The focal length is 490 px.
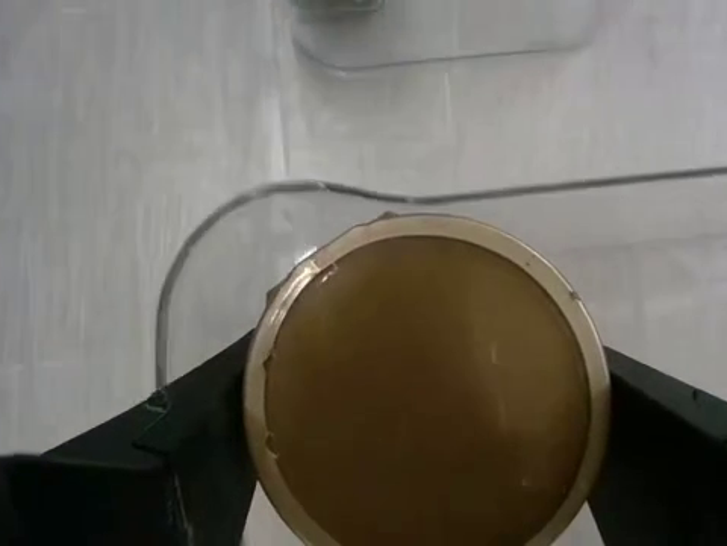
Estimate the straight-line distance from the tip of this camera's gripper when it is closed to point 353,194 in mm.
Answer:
121

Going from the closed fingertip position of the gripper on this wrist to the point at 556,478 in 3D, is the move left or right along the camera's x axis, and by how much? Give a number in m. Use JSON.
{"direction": "right", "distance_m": 0.018}

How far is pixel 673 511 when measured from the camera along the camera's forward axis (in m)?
0.066

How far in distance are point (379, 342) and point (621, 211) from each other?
0.573 ft

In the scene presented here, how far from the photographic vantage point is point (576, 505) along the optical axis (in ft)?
0.256

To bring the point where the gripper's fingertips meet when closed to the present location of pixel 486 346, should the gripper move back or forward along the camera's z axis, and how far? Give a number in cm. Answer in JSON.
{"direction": "back", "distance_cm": 2.9}

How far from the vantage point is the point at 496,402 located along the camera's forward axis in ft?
0.258

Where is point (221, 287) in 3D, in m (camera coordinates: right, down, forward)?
(-0.062, 0.006, 0.217)

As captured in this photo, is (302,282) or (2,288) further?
(2,288)

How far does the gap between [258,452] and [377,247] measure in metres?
0.038

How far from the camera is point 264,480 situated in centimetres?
8.0

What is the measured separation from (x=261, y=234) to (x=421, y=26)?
0.119 m

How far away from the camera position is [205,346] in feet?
0.703

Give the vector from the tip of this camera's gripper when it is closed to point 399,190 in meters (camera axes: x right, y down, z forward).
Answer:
(0.003, -0.054, 0.107)

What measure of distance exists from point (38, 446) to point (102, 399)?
1.33 inches

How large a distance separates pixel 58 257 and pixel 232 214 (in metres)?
0.080

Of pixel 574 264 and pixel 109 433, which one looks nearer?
pixel 109 433

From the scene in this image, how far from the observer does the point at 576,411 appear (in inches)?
3.08

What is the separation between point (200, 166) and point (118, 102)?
4.9 centimetres

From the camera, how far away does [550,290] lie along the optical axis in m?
0.080

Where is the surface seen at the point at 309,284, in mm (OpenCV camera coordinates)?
(-9, 2, 82)

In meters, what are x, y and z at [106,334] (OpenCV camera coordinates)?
(-0.112, 0.027, 0.217)

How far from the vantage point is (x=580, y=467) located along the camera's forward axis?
3.06 inches

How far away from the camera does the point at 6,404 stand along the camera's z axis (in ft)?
0.708

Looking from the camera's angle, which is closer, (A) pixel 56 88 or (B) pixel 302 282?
(B) pixel 302 282
